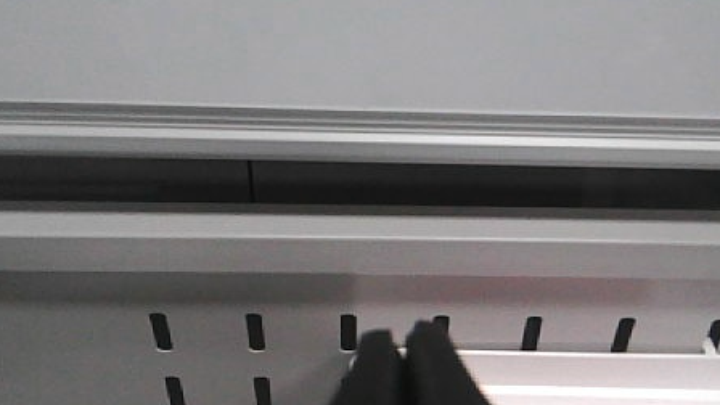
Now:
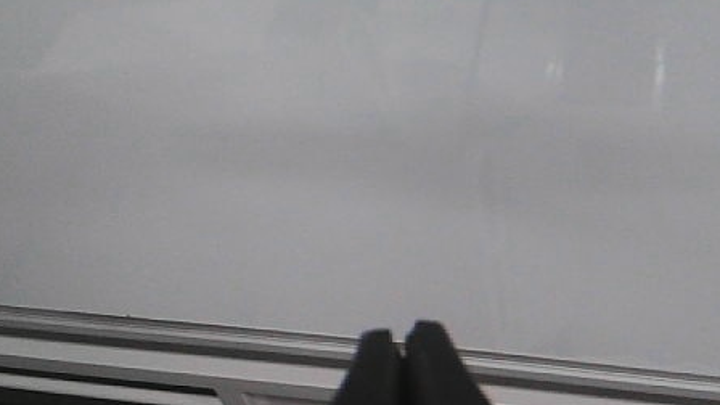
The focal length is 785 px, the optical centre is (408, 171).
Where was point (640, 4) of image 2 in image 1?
out of view
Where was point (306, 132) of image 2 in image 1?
out of view
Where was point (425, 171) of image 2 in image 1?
out of view
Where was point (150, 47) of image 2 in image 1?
out of view
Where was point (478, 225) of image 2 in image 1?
out of view
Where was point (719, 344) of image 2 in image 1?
[550, 40]
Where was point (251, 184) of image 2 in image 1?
out of view
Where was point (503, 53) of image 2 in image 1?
out of view
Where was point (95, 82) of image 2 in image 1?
out of view
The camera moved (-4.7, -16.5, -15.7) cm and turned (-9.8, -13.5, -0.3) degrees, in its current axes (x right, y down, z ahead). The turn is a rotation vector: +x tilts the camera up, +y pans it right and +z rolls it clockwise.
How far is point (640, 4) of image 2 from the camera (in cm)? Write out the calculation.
Match in image 1: out of view, so can't triangulate
Depth ≈ 25.8 cm
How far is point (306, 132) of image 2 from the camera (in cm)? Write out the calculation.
Match in image 1: out of view, so can't triangulate
Depth ≈ 32.3 cm
